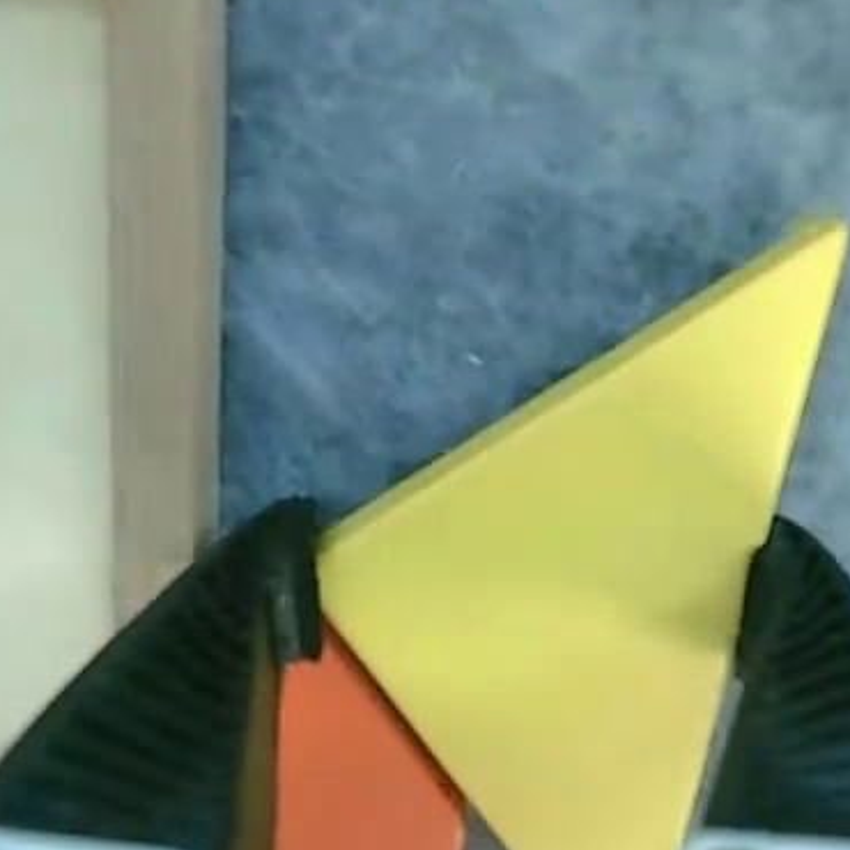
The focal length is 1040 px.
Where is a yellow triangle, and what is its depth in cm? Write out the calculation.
Location: (538, 593)
Edges: (411, 478), (745, 571)
Apparent span = sqrt((745 - 411)^2 + (571 - 478)^2) = 347 px
Actual span: about 3.9 cm
Distance from the camera = focal length * actual span / apparent span = 1040 * 3.9 / 347 = 11.7 cm
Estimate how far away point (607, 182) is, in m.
0.126
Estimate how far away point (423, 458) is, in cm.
13.7
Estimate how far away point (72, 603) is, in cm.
14.4
